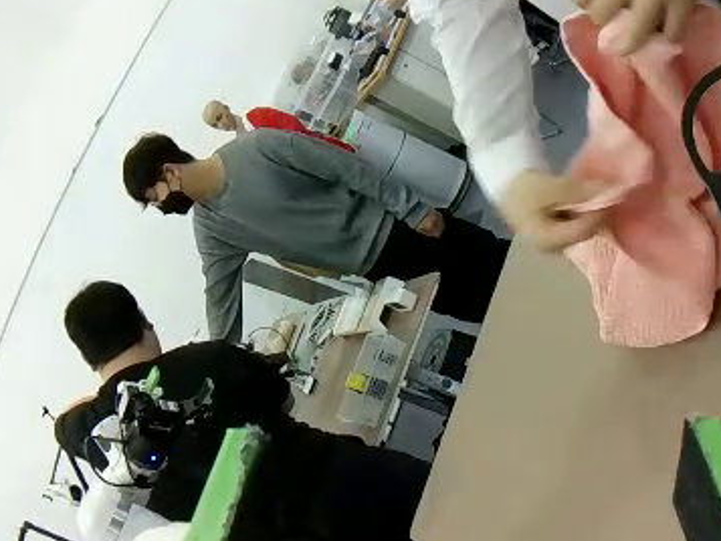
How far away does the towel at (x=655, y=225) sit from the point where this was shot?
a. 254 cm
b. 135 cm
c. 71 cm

c. 71 cm

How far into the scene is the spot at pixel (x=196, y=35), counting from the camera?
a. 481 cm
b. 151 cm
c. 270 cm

a. 481 cm

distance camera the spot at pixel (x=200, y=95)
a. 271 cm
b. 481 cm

b. 481 cm

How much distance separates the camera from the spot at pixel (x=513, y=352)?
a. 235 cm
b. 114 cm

b. 114 cm

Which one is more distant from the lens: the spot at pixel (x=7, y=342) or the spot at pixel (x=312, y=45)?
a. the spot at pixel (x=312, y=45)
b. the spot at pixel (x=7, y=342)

a. the spot at pixel (x=312, y=45)

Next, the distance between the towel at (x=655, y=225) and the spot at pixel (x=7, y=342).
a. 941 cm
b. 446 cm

b. 446 cm

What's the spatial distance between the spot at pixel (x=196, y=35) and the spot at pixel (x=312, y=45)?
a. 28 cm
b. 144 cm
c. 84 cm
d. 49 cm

c. 84 cm

